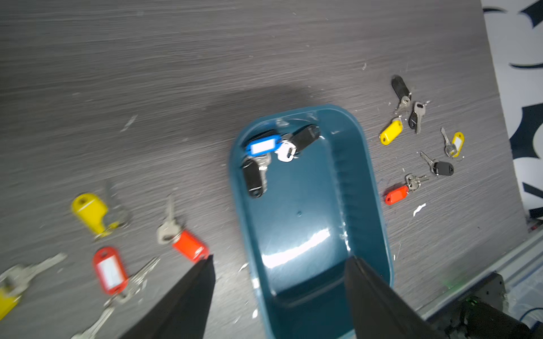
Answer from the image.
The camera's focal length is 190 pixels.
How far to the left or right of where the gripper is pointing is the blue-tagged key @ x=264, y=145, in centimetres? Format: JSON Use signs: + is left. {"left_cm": 1.2}
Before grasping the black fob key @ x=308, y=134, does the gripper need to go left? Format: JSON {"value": false}
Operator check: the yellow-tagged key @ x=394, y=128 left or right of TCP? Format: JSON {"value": "right"}
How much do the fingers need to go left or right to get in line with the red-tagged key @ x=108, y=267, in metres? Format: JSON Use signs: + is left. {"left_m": 0.181}
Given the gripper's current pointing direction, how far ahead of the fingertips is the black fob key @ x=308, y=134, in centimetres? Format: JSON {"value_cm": 18.7}
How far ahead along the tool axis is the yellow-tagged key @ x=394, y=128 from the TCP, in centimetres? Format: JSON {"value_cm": 24.6}
